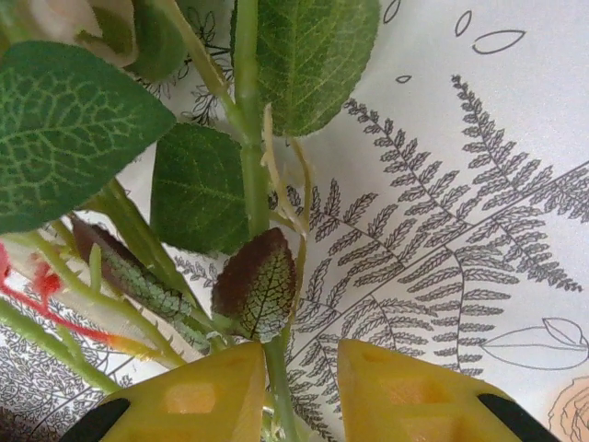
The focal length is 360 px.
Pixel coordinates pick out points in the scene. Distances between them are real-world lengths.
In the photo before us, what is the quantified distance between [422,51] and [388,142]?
0.022 m

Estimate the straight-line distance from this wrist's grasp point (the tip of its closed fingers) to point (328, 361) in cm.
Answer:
2.7

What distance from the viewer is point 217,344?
9.0 cm

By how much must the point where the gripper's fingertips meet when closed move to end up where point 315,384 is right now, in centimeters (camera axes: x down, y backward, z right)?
(2.0, -2.8, 0.5)

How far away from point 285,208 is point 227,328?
0.113 ft

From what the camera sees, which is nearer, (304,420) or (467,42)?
(467,42)

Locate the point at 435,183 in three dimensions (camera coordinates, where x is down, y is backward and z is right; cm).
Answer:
(-0.9, -9.0, 3.5)

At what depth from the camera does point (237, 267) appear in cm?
7.8

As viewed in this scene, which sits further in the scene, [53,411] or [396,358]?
[53,411]

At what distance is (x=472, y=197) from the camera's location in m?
0.089

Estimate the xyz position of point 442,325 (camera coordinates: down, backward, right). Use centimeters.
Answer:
(3.0, -10.3, 4.2)

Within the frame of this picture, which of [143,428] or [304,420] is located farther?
[304,420]

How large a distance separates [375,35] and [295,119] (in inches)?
1.03

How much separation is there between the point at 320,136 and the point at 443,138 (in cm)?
3.0

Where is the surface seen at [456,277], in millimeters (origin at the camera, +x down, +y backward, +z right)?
(15, -97, 43)

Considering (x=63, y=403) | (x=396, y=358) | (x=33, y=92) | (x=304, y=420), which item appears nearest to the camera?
(x=33, y=92)

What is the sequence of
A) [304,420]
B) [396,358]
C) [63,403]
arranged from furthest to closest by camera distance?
[63,403], [304,420], [396,358]

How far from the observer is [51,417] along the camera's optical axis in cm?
16.9

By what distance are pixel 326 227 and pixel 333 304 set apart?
0.081ft

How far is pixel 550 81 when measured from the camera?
0.252 ft

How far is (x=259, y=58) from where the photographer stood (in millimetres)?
81

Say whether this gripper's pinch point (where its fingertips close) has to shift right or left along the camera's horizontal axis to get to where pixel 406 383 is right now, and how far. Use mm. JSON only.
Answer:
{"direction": "right", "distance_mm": 20}

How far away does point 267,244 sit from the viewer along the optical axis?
3.04 inches

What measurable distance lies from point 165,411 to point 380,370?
0.135ft

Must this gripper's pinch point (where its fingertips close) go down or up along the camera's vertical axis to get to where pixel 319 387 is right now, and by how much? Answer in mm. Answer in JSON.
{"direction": "down", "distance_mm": 21}

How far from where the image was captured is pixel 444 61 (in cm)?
8.1

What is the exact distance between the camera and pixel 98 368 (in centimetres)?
14.8
